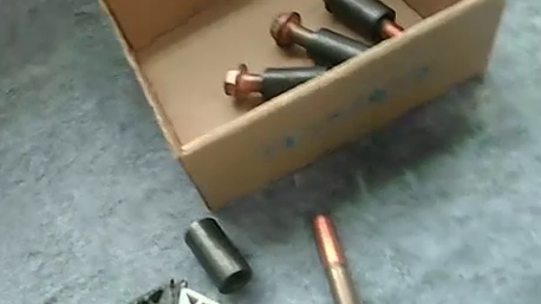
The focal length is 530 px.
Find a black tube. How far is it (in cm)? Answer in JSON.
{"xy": [208, 240], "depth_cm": 24.5}
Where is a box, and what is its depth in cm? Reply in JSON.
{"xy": [191, 12], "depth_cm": 34.5}
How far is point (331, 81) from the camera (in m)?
0.222
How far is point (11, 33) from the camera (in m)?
0.412
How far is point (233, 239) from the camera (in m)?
0.259
